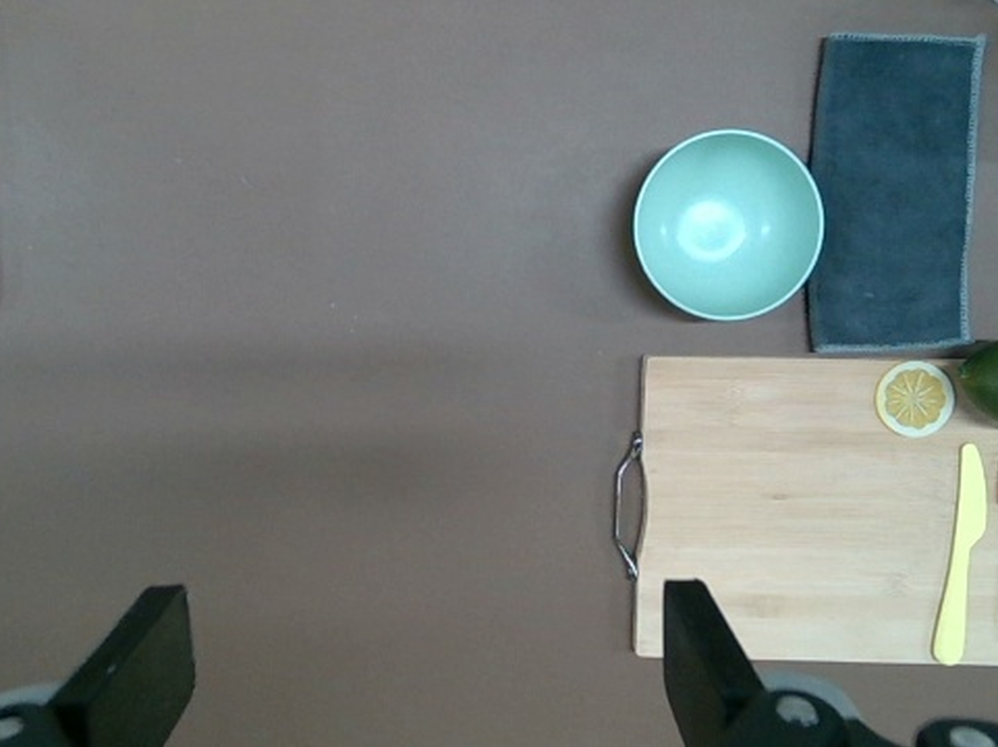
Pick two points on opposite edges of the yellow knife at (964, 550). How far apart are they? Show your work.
Real size ≈ 16.8 cm
Edges: (948, 664), (979, 451)
Size in pixels = √((979 - 948)² + (664 - 451)²) = 215 px
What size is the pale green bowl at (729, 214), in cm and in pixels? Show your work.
Real size ≈ 13.4 cm
Edges: (729, 129), (729, 318)
Size in pixels = 318 - 129 = 189 px
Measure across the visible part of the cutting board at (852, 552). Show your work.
Real size ≈ 23.4 cm
Edges: (849, 661), (858, 360)
Size in pixels = √((858 - 849)² + (661 - 360)²) = 301 px
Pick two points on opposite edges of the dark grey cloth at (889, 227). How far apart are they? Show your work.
Real size ≈ 23.4 cm
Edges: (883, 348), (901, 35)
Size in pixels = √((901 - 883)² + (348 - 35)²) = 314 px
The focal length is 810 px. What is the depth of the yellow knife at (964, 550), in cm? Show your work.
Depth = focal length × real size / size in pixels = 810 × 16.8 / 215 = 63.3 cm
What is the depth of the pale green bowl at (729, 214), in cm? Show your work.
Depth = focal length × real size / size in pixels = 810 × 13.4 / 189 = 57.4 cm
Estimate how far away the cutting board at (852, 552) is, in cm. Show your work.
Depth = focal length × real size / size in pixels = 810 × 23.4 / 301 = 63.0 cm
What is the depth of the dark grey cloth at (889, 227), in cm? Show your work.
Depth = focal length × real size / size in pixels = 810 × 23.4 / 314 = 60.4 cm
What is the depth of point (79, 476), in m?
0.629
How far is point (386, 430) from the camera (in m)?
0.623
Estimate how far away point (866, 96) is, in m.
0.595
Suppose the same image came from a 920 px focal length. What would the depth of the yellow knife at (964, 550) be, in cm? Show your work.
Depth = focal length × real size / size in pixels = 920 × 16.8 / 215 = 71.9 cm
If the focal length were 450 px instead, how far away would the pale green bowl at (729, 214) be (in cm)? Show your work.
Depth = focal length × real size / size in pixels = 450 × 13.4 / 189 = 31.9 cm
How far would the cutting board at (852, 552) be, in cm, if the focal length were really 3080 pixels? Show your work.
Depth = focal length × real size / size in pixels = 3080 × 23.4 / 301 = 239.4 cm
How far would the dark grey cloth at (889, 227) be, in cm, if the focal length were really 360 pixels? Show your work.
Depth = focal length × real size / size in pixels = 360 × 23.4 / 314 = 26.8 cm
